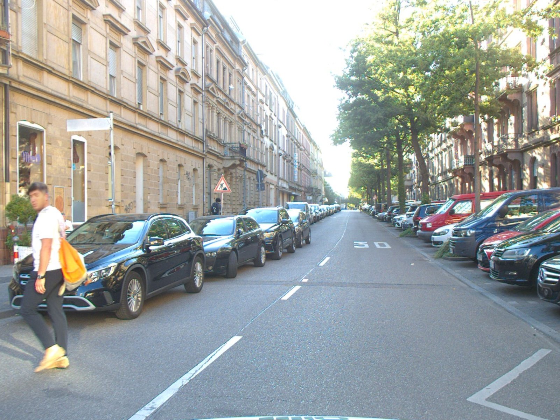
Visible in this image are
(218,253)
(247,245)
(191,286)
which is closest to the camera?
(191,286)

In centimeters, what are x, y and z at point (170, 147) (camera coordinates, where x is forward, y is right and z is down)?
(2861, -553, -301)

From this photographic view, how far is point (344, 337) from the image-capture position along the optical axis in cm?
702

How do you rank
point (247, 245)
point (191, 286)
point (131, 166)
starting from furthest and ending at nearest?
point (131, 166), point (247, 245), point (191, 286)

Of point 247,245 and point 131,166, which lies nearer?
point 247,245

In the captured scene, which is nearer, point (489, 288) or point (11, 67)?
point (489, 288)

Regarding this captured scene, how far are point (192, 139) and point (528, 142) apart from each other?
20417 millimetres

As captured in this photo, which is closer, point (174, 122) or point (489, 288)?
point (489, 288)

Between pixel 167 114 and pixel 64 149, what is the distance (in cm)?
1053

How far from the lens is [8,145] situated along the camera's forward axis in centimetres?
1486

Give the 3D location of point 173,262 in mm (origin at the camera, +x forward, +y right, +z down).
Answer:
(9614, -1809, 849)

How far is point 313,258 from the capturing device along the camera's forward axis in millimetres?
18181

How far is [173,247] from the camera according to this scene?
31.9 ft

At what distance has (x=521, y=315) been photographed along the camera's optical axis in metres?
8.53

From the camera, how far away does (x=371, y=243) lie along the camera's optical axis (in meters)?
25.7

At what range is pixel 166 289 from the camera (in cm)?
955

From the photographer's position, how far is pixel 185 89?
102 ft

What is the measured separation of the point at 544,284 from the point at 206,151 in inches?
1108

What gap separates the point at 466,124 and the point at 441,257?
3561cm

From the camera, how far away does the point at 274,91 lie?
218 ft

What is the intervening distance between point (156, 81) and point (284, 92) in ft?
175

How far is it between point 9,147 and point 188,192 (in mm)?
16877

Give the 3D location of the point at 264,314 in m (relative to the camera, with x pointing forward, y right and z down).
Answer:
(8.52, -0.24, 1.51)
